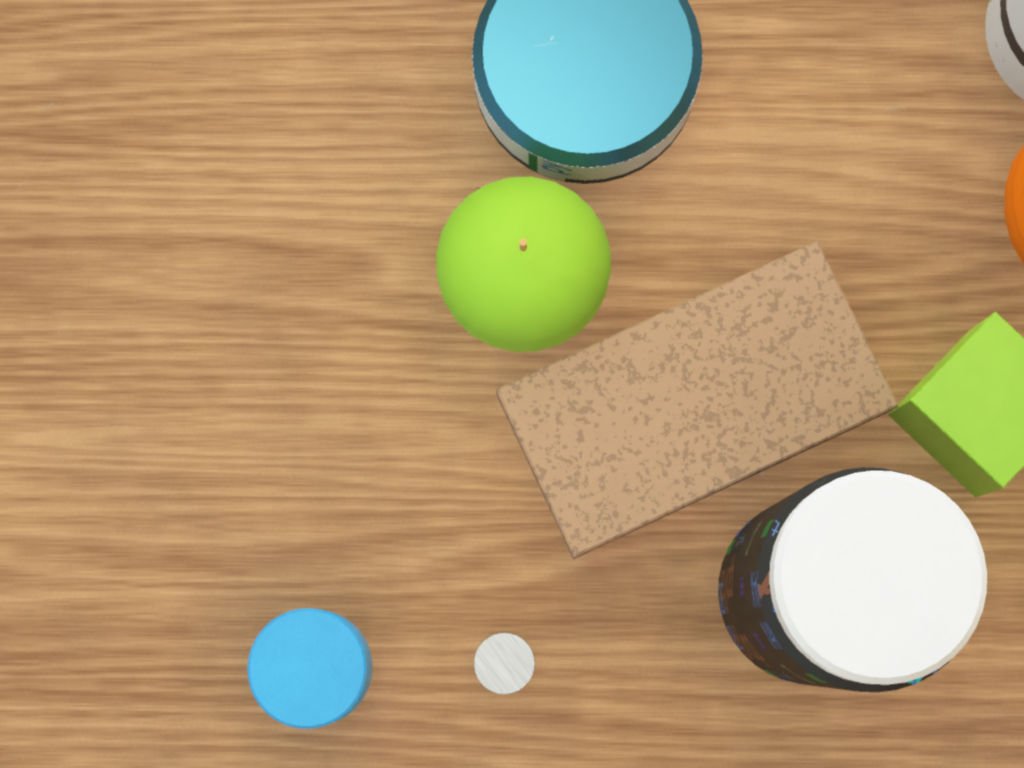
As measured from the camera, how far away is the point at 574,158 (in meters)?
0.72

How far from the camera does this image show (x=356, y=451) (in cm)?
73.9

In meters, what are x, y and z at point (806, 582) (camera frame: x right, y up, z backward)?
(0.086, -0.058, -0.578)

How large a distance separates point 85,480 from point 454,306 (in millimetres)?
157

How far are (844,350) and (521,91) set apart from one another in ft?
0.50

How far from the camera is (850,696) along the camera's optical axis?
72.5 centimetres

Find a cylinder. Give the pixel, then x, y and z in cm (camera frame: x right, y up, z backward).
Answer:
(309, 668), at (-7.2, -10.1, -70.0)

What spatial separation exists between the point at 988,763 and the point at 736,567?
13.7 cm

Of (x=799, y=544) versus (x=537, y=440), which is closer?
(x=799, y=544)

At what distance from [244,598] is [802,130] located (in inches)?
10.85

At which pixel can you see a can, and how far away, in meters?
(586, 82), 0.721 meters

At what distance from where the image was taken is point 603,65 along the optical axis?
0.72 m

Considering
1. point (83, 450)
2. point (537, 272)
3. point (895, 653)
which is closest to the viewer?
point (895, 653)

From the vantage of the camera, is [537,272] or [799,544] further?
[537,272]

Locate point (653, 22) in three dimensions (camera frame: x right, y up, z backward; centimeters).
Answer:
(5.2, 13.3, -72.4)

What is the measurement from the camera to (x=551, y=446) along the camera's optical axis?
2.355ft

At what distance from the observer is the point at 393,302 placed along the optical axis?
74.7cm

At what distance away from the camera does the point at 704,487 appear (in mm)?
715

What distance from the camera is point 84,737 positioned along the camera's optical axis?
0.73m
